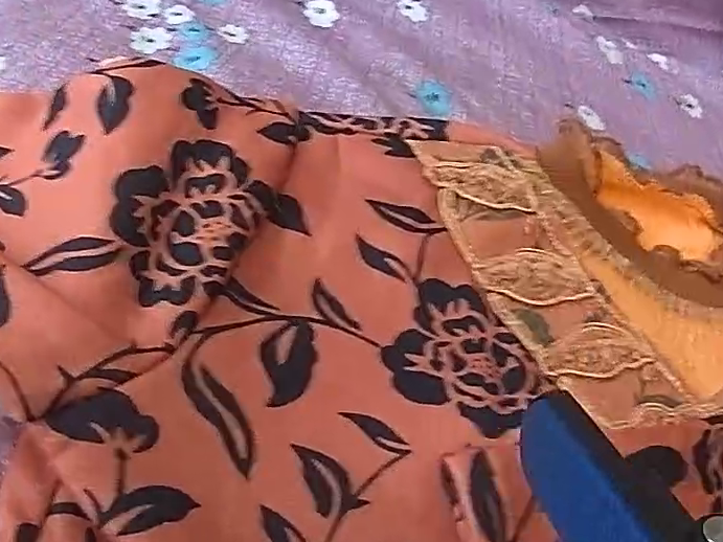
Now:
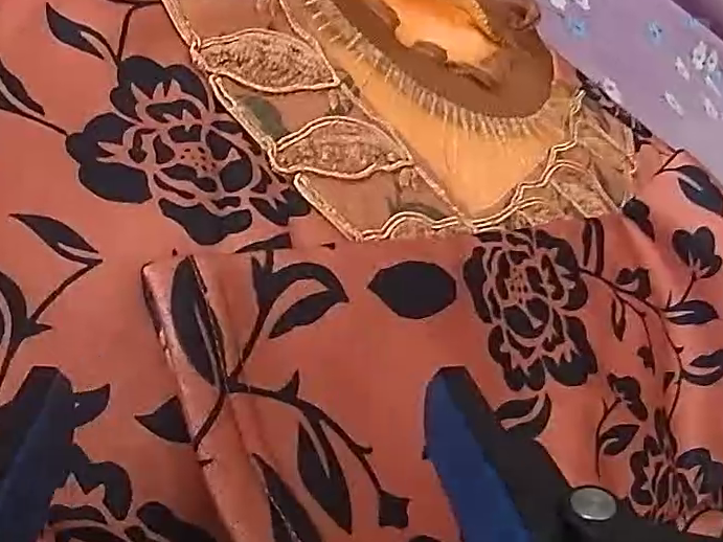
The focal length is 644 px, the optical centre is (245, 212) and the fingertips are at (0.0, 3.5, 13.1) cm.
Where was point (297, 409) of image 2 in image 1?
out of view
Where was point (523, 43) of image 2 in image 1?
out of view
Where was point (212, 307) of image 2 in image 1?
[498, 488]
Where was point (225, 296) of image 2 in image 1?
[508, 480]
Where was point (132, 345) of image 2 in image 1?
[432, 518]
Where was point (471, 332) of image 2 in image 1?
[697, 502]
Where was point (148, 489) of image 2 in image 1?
out of view
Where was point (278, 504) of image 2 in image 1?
out of view
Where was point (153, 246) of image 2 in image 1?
[451, 440]
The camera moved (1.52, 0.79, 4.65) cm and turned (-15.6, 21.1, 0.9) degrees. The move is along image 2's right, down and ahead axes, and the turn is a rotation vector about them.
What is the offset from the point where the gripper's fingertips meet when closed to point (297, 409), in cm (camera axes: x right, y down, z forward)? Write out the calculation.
Match in image 1: out of view, so can't triangulate
Depth ~ 15.1 cm
Right of the camera ~ 1.3 cm
Down from the camera ~ 4.8 cm
Offset = (right, down, depth) - fingertips = (1.3, 4.8, 15.1) - (0.0, 3.5, 13.1) = (1.3, 1.3, 2.0) cm
If I closed now, would that point be between the fingertips? no
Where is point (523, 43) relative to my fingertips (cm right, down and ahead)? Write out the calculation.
Match in image 1: out of view, so can't triangulate
Depth ~ 30.4 cm
Right of the camera ~ 14.5 cm
Down from the camera ~ -8.8 cm
Offset = (right, down, depth) - fingertips = (14.5, -8.8, 30.4) - (0.0, 3.5, 13.1) = (14.5, -12.3, 17.3) cm
If I closed now, would that point be between the fingertips? no
